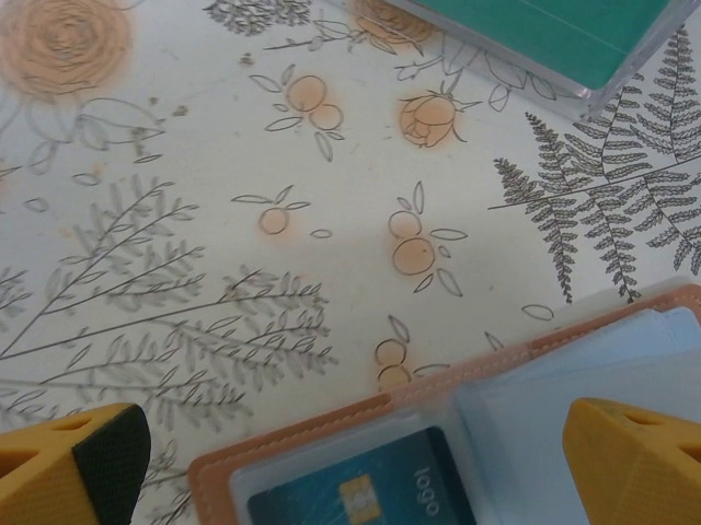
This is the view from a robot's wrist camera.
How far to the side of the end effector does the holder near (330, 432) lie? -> Left by 6 mm.
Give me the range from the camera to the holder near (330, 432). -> 117 mm.
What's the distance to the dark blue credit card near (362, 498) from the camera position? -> 110 mm.
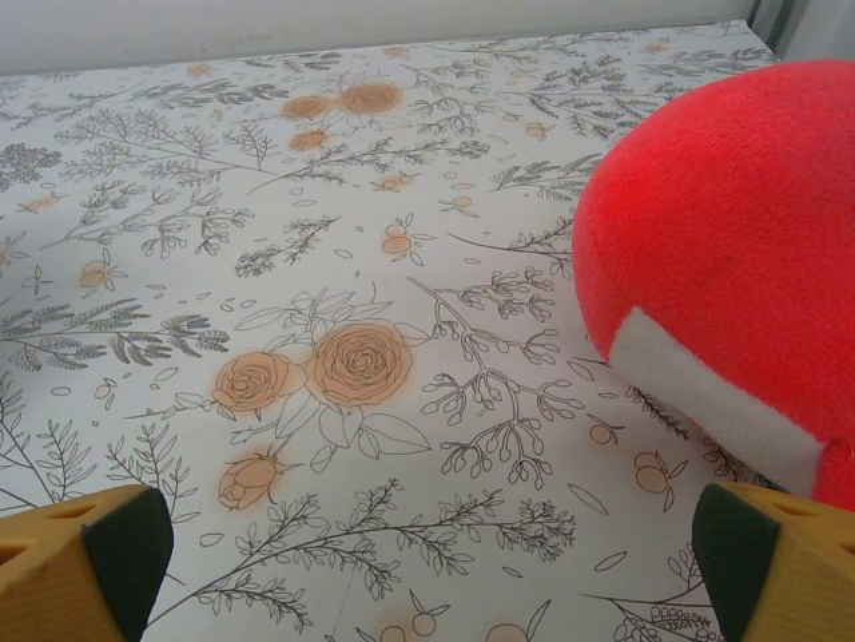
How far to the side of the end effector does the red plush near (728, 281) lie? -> Right by 65 mm.
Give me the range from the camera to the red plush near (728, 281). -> 115 mm.
